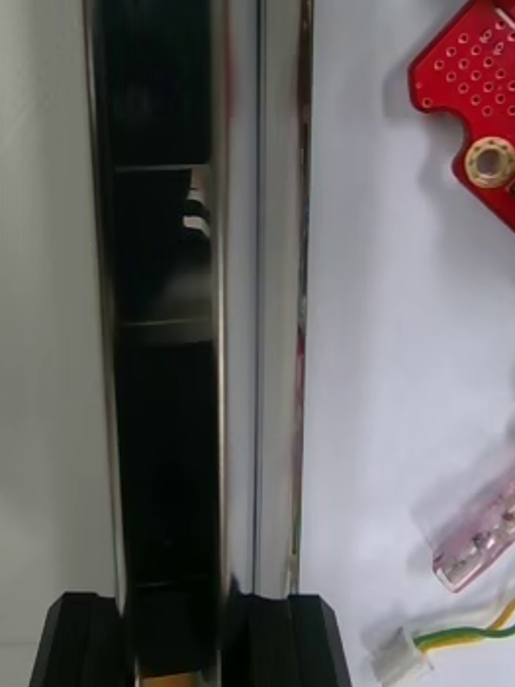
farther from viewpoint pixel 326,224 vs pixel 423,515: Pixel 423,515.
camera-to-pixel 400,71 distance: 4 inches.
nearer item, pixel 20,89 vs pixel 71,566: Pixel 20,89.
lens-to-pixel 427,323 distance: 4 inches.
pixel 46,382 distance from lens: 4 inches.
